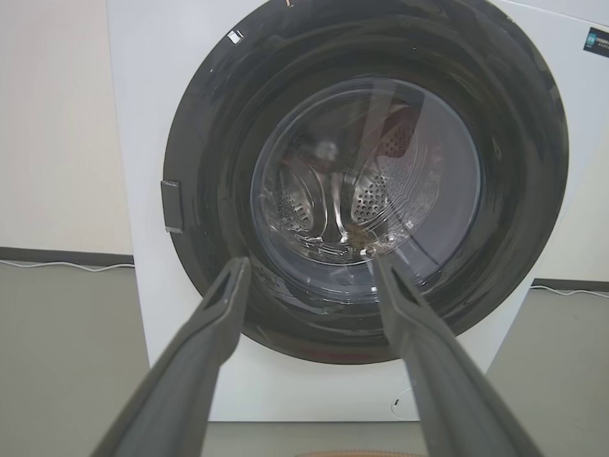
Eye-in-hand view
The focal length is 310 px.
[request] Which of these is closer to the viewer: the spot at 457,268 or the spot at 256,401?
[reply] The spot at 457,268.
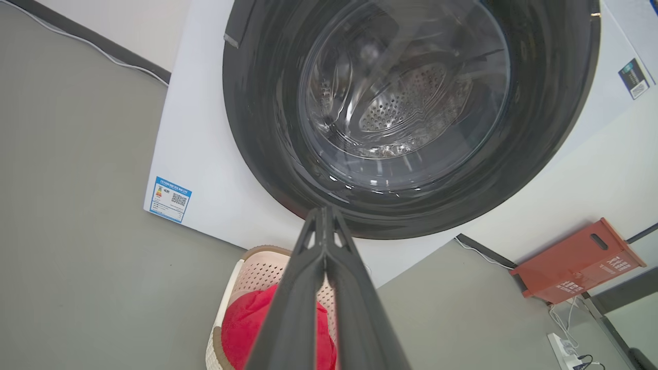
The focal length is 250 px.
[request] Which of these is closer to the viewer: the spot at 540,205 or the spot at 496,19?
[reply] The spot at 496,19.
